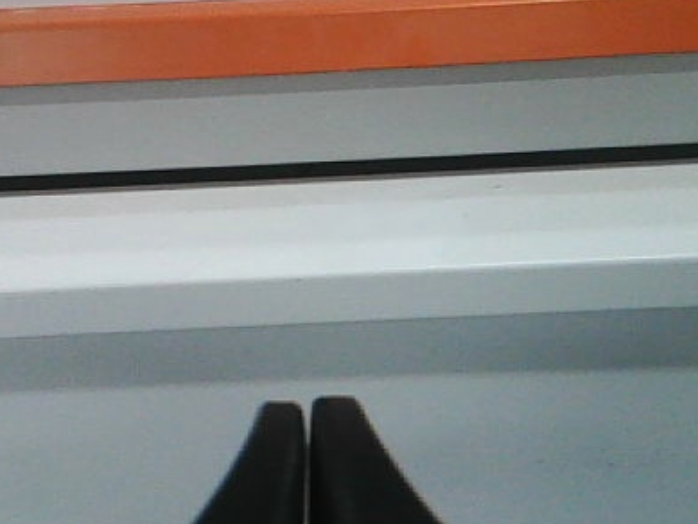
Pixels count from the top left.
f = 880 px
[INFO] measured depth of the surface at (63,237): 304 millimetres
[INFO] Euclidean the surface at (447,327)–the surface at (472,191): 52 millimetres
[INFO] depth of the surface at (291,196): 323 millimetres
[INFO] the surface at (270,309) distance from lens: 295 millimetres
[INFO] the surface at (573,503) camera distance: 353 millimetres
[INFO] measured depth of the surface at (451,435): 335 millimetres
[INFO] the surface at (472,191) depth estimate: 322 millimetres
